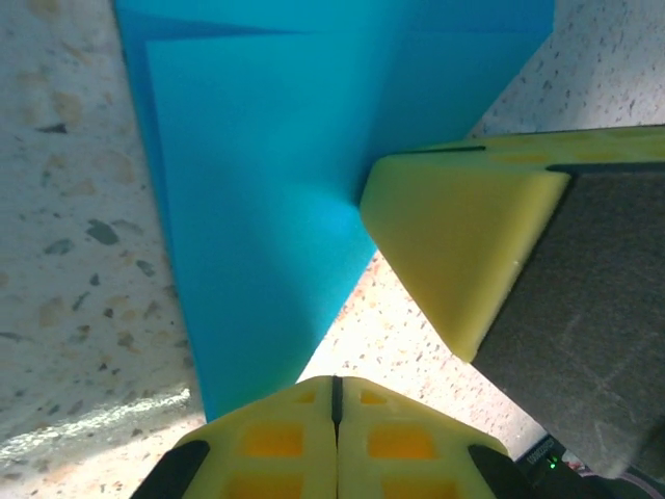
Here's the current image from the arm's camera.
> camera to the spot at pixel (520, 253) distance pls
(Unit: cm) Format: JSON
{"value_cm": 6.1}
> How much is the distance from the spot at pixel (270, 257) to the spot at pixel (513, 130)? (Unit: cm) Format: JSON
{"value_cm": 8.2}
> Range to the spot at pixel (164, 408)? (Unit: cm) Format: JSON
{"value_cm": 8.4}
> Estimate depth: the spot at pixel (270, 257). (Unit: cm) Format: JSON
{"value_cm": 8.2}
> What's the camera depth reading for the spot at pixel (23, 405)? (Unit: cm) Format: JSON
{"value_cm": 6.6}
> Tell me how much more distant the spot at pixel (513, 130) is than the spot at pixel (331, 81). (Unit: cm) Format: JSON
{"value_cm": 4.4}
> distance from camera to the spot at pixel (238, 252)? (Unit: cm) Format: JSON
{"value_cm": 7.7}
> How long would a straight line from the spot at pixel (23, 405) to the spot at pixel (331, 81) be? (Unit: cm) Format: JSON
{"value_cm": 7.6}
